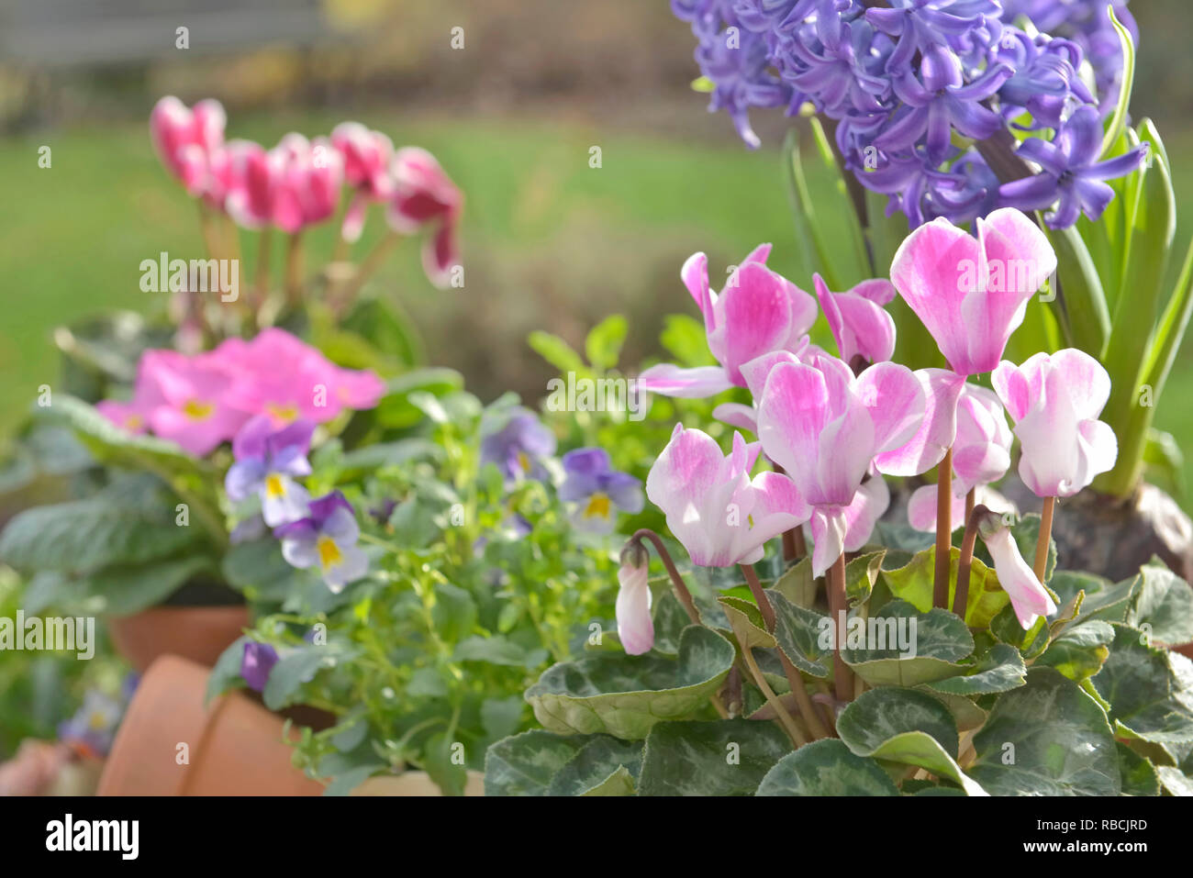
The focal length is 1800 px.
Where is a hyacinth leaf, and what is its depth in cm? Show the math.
Position in the image: (1137, 313)
Edge pixels: (1116, 495), (1158, 134)
Apparent span = sqrt((1158 - 1116)^2 + (495 - 134)^2) = 363 px
Real span ≈ 12.8 cm
Depth = focal length * real span / apparent span = 1800 * 12.8 / 363 = 63.5 cm
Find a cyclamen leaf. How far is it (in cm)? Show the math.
Position in the image: (631, 687)
Edge pixels: (536, 711), (731, 663)
Apparent span = sqrt((731 - 536)^2 + (711 - 663)^2) = 201 px
Real span ≈ 5.8 cm
Depth = focal length * real span / apparent span = 1800 * 5.8 / 201 = 51.9 cm
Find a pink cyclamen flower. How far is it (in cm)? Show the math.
Position in the image: (835, 436)
Edge pixels: (814, 574), (845, 364)
Apparent span = sqrt((845 - 814)^2 + (574 - 364)^2) = 212 px
Real span ≈ 5.5 cm
Depth = focal length * real span / apparent span = 1800 * 5.5 / 212 = 46.7 cm
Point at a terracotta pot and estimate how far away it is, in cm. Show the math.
Position in the image: (209, 741)
Edge pixels: (120, 724), (321, 783)
Apparent span = sqrt((321 - 120)^2 + (783 - 724)^2) = 209 px
Real span ≈ 8.0 cm
Depth = focal length * real span / apparent span = 1800 * 8.0 / 209 = 68.9 cm
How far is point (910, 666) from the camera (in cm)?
48.7
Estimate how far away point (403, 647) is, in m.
0.675
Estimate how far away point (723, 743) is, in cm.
51.6
